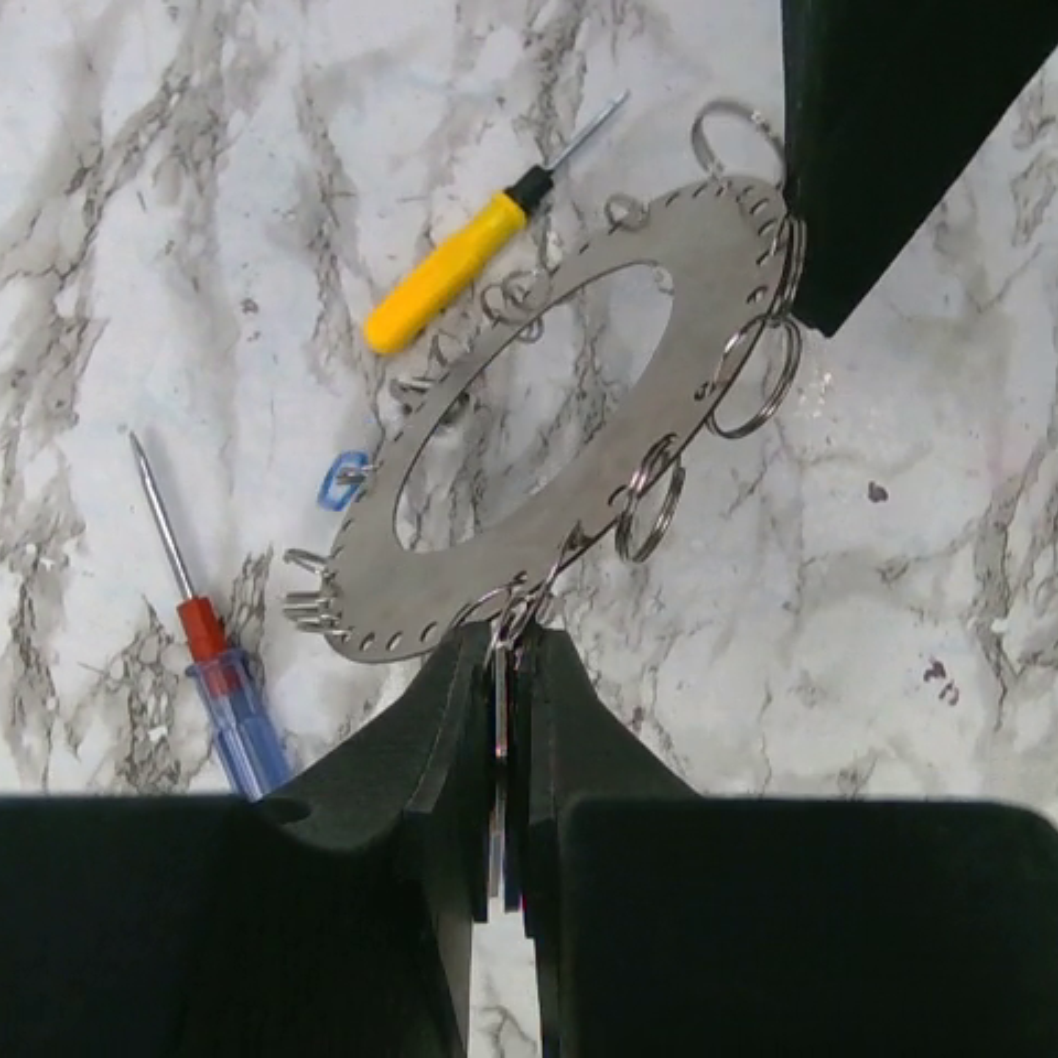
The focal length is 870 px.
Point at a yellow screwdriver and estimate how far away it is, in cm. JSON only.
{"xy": [463, 254], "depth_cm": 35.0}
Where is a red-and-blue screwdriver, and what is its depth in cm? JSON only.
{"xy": [243, 737], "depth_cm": 34.7}
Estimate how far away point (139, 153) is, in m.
0.37
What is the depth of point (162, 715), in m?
0.36
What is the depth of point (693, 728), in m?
0.36
